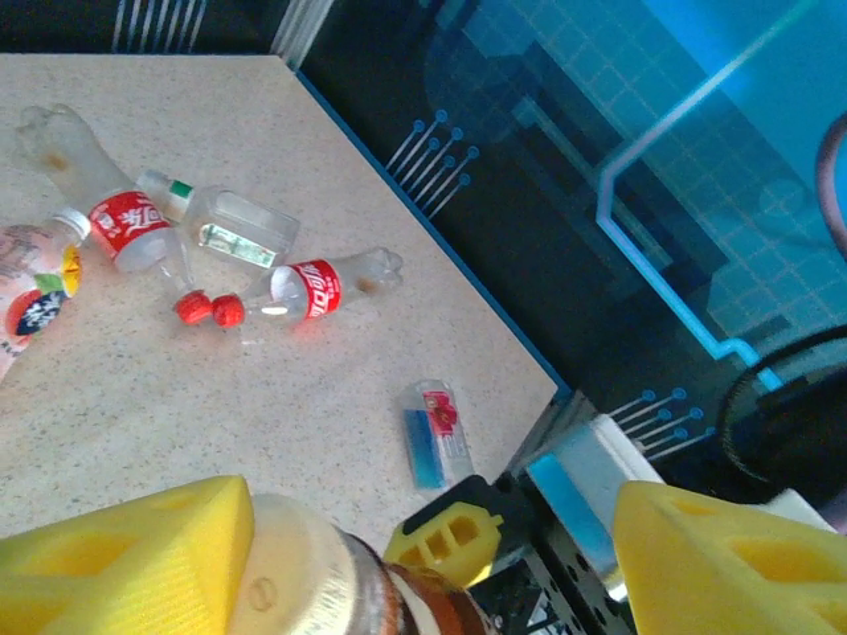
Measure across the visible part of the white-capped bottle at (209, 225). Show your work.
Physical size ~ 6.5 cm
Edges: (200, 246), (225, 188)
Size in pixels = sqrt((225 - 200)**2 + (246 - 188)**2) = 63 px
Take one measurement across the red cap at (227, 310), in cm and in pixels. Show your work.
Physical size ~ 3.0 cm
Edges: (224, 295), (232, 326)
Size in pixels = sqrt((232 - 224)**2 + (326 - 295)**2) = 32 px
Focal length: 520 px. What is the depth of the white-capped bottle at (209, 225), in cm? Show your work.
Distance from the camera = focal length * physical size / size in pixels = 520 * 6.5 / 63 = 53.7 cm
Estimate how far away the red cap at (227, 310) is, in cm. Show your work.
Distance from the camera = focal length * physical size / size in pixels = 520 * 3.0 / 32 = 48.8 cm
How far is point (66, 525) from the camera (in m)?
0.07
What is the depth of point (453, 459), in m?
0.59
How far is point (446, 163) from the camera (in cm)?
79.4
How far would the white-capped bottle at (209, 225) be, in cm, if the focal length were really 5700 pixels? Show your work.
Distance from the camera = focal length * physical size / size in pixels = 5700 * 6.5 / 63 = 588.1 cm
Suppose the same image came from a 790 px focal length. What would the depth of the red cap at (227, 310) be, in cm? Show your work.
Distance from the camera = focal length * physical size / size in pixels = 790 * 3.0 / 32 = 74.1 cm
